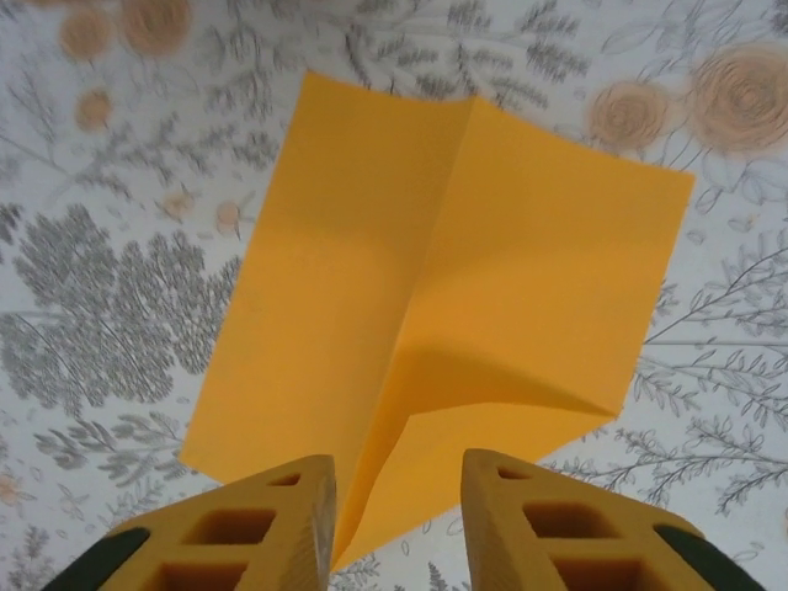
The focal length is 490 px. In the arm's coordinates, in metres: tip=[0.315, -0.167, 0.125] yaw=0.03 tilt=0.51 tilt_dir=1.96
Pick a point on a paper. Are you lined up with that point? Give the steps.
Paper: at (452, 271)
Spot straight below the gripper: (452, 385)
Error right in the image ≈ 0.001 m
Error up in the image ≈ 0.048 m
Image right, in the arm's axes = (cos(yaw), sin(yaw)) = (cos(0.03), sin(0.03)) = (1.000, 0.030)
Image up, in the arm's axes = (-sin(yaw), cos(yaw)) = (-0.030, 1.000)
Move = error right · image right + error up · image up = 0.001 · (1.000, 0.030) + 0.048 · (-0.030, 1.000) = (0.000, 0.048) m
Target = tip + move = (0.315, -0.167) + (0.000, 0.048) = (0.315, -0.119) m
Length of the move = √(0.000² + 0.048²) = 0.048 m
Lined up (within 0.02 m)? 0.048 ≥ 0.02, so no
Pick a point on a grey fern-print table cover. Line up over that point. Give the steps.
Grey fern-print table cover: at (127, 218)
Spot straight below the gripper: (452, 385)
Error right in the image ≈ -0.160 m
Error up in the image ≈ 0.081 m
Image right, in the arm's axes = (cos(yaw), sin(yaw)) = (cos(0.03), sin(0.03)) = (1.000, 0.030)
Image up, in the arm's axes = (-sin(yaw), cos(yaw)) = (-0.030, 1.000)
Move = error right · image right + error up · image up = -0.160 · (1.000, 0.030) + 0.081 · (-0.030, 1.000) = (-0.162, 0.076) m
Target = tip + move = (0.315, -0.167) + (-0.162, 0.076) = (0.153, -0.091) m
Length of the move = √((-0.162)² + 0.076²) = 0.179 m
Lined up before moving (within 0.02 m)? 0.179 ≥ 0.02, so no
